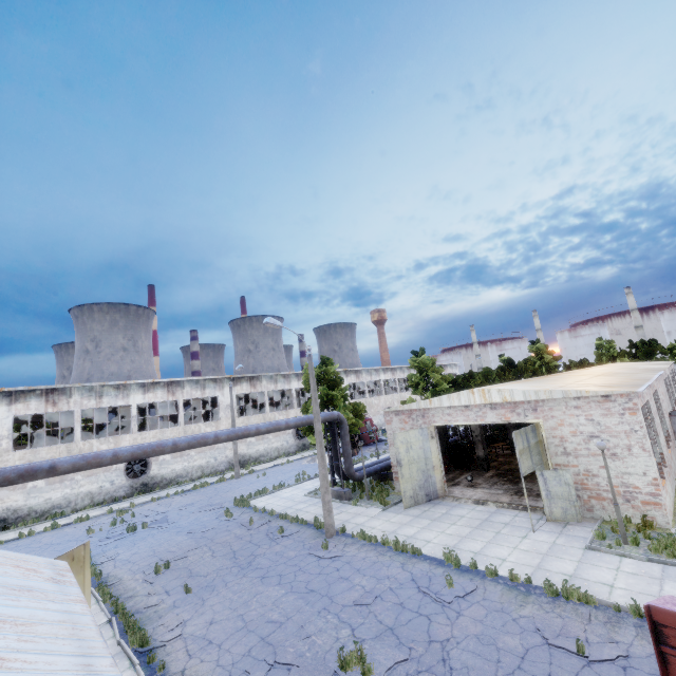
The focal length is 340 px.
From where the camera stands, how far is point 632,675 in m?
6.89

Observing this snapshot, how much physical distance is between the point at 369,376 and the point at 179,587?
140ft

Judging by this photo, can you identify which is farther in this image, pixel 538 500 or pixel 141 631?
pixel 538 500

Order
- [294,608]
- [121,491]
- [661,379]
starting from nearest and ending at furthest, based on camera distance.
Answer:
[294,608], [661,379], [121,491]

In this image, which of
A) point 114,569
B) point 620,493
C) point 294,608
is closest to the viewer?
point 294,608

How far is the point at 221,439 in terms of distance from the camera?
1619 cm

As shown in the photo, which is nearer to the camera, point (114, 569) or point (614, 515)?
point (614, 515)

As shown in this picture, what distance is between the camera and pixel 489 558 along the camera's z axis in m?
12.0

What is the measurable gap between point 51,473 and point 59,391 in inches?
789

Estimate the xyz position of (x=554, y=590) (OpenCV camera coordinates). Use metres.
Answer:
(6.07, 7.10, 9.49)

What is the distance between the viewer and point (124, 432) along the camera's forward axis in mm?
45281

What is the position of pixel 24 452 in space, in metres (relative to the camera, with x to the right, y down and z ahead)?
(-23.51, 8.60, 25.38)

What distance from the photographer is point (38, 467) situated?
11.7 metres

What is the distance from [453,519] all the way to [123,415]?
177 feet

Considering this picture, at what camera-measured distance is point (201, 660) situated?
8.89 meters

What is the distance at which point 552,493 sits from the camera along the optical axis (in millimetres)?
13977

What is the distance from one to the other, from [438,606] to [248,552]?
8900 mm

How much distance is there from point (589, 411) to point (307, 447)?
33.9 metres

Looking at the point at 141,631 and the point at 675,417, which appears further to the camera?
the point at 675,417

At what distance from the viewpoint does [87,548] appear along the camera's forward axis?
6.34 metres

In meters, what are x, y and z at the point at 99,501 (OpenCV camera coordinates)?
(-19.57, 13.41, 27.77)

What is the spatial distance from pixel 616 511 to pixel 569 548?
2088mm

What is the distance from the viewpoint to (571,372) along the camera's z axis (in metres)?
29.2
